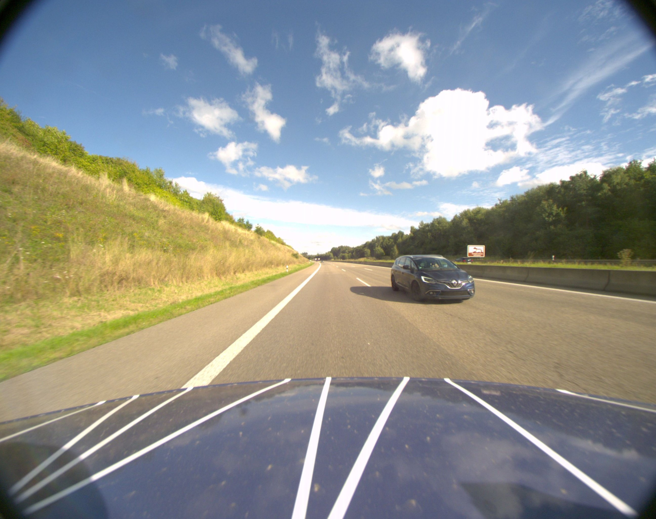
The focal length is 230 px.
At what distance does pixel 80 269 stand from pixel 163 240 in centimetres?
982

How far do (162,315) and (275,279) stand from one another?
1229cm

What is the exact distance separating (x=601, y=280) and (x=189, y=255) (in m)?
23.4

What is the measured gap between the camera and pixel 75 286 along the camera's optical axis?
305 inches

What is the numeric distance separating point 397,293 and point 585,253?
48.9m

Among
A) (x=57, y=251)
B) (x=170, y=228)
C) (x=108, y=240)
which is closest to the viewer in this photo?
(x=57, y=251)

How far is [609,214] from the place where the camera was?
1689 inches

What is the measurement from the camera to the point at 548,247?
4500cm

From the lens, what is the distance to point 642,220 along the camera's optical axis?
36.1 m

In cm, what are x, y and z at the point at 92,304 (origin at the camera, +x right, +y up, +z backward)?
(-794, -141, -774)

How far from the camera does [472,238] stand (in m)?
72.9

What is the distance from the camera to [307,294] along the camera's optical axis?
36.6 ft

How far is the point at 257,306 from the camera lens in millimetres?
8609

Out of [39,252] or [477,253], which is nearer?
[39,252]

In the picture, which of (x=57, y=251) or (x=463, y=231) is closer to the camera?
(x=57, y=251)

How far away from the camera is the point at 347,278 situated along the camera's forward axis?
64.8 ft

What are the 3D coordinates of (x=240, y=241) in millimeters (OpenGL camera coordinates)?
(-13823, 3169, -35657)

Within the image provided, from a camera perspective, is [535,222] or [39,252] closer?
[39,252]

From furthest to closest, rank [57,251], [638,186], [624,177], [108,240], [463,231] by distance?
1. [463,231]
2. [624,177]
3. [638,186]
4. [108,240]
5. [57,251]

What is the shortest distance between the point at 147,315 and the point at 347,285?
985 centimetres

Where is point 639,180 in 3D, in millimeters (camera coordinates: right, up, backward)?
(56657, 14835, -42125)

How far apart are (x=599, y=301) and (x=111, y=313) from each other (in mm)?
16424

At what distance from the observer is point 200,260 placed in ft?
56.8
